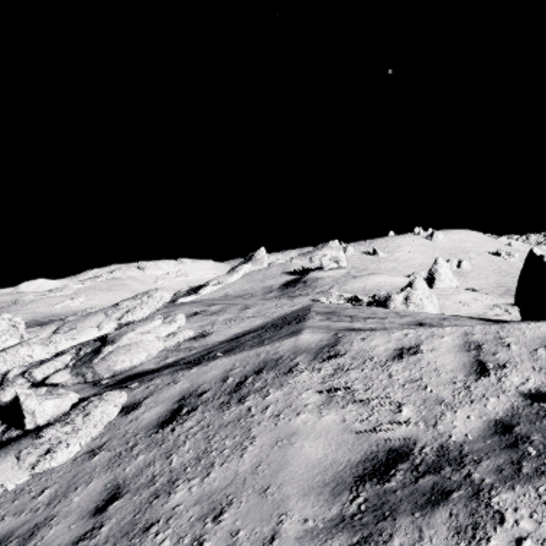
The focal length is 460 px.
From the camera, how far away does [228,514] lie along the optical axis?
435cm

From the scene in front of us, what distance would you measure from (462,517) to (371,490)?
35.5 inches

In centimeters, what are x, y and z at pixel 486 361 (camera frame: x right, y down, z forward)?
(293, 121, 611)

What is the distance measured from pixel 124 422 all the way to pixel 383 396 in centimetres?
358

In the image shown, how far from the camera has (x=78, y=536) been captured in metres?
4.85

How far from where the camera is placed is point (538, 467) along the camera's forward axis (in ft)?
12.3

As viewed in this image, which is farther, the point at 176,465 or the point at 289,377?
the point at 289,377

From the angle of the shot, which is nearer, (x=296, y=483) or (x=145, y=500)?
(x=296, y=483)

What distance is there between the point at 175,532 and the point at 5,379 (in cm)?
736

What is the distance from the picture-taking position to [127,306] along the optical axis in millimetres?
12680

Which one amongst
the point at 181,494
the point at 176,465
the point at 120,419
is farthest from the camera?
the point at 120,419

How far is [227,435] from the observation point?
18.3ft

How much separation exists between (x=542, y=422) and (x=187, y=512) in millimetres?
3550

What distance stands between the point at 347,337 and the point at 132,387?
3.55 meters

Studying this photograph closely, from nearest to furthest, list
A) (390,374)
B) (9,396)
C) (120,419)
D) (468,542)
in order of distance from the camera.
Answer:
(468,542), (390,374), (120,419), (9,396)

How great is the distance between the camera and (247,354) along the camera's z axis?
7.64 metres

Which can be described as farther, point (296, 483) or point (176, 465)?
point (176, 465)

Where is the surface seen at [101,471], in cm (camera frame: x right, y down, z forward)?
(-189, 224, 582)

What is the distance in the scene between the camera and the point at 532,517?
3264 millimetres

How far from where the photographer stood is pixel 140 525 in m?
4.67

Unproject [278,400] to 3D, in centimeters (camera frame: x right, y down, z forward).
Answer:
(11, 156, 592)

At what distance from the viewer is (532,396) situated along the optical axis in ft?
17.1

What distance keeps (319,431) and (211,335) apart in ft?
20.9
